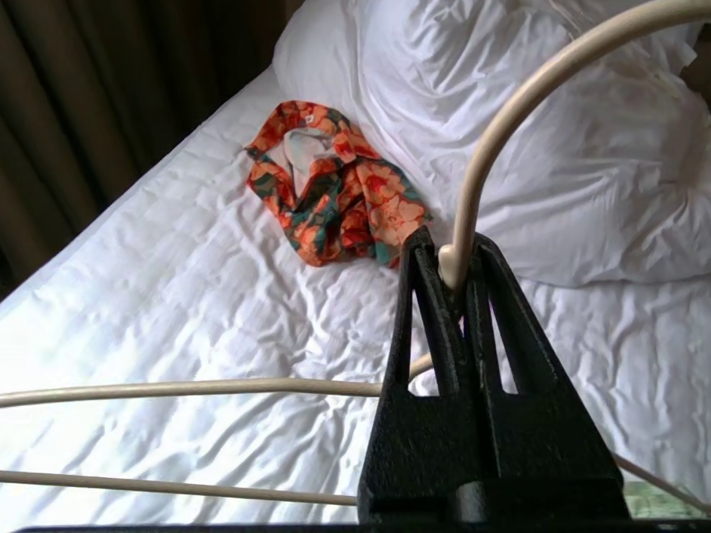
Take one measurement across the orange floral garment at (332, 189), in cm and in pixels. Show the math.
Physical size ≈ 22.8 cm
Opposite edges: (286, 237), (372, 149)
Size in the image = √((372 - 286)² + (237 - 149)²) = 123 px
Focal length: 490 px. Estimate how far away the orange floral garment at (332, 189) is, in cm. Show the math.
Depth = focal length × physical size / size in the image = 490 × 22.8 / 123 = 90.8 cm
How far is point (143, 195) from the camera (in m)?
0.923
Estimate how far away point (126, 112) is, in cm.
154.8
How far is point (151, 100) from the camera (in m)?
1.637
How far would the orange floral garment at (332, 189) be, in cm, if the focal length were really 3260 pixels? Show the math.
Depth = focal length × physical size / size in the image = 3260 × 22.8 / 123 = 604.3 cm
